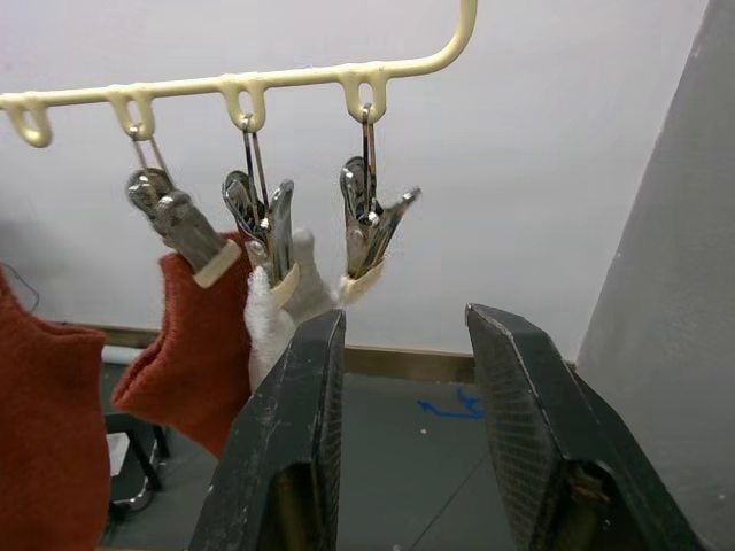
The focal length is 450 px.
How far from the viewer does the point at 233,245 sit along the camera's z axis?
21.7 centimetres

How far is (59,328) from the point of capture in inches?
9.27

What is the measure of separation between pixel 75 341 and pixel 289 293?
0.126 metres

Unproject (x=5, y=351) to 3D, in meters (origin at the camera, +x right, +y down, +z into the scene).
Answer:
(-0.173, 0.038, 0.211)

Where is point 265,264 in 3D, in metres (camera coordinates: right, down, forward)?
(-0.047, -0.003, 0.205)

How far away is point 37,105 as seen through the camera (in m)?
0.170

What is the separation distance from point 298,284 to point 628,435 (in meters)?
0.176

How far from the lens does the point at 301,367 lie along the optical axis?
0.074 metres

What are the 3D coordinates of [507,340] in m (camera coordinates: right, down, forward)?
(0.024, 0.012, 0.079)

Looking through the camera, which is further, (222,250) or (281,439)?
(222,250)

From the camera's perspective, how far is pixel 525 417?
7.1cm

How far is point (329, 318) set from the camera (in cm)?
9.0

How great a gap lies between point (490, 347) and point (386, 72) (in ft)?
0.409

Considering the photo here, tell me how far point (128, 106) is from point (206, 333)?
0.356ft

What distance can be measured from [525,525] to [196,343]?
18.8cm

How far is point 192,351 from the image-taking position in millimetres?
222

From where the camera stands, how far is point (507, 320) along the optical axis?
0.088 metres

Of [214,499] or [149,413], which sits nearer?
[214,499]

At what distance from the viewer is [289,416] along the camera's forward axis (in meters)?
0.066
